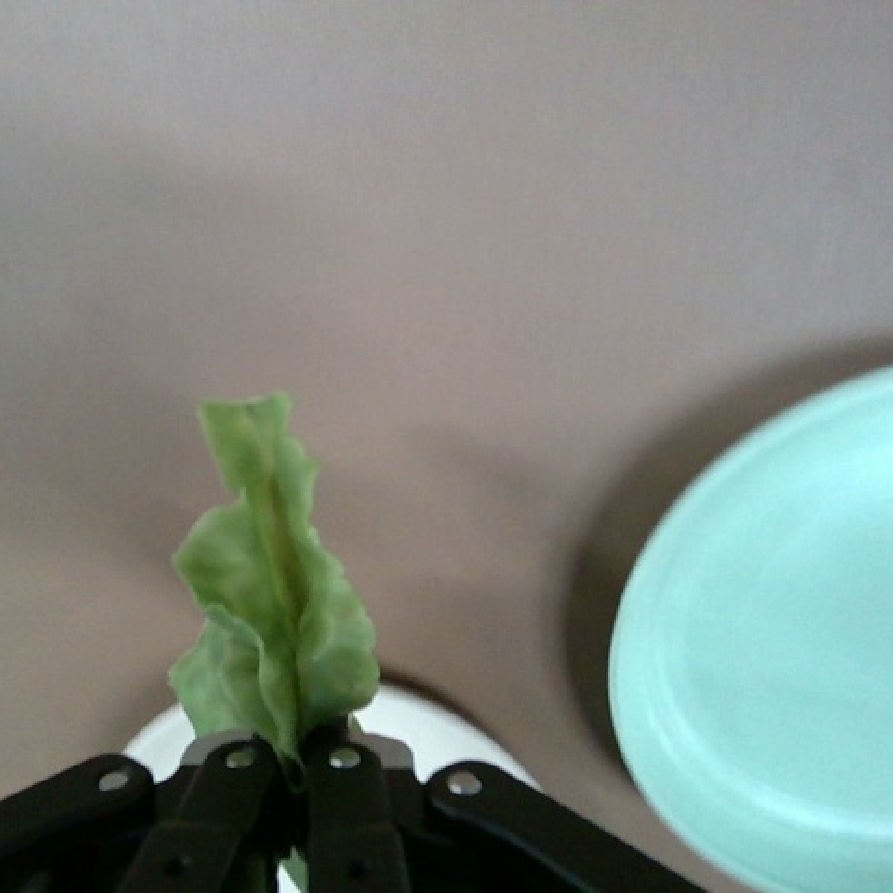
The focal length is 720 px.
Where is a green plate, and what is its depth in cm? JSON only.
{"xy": [797, 653], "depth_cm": 23.1}
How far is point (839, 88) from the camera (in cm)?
19.5
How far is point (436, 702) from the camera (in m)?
0.273
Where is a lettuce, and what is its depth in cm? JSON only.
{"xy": [272, 598], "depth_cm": 13.3}
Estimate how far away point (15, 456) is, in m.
0.274
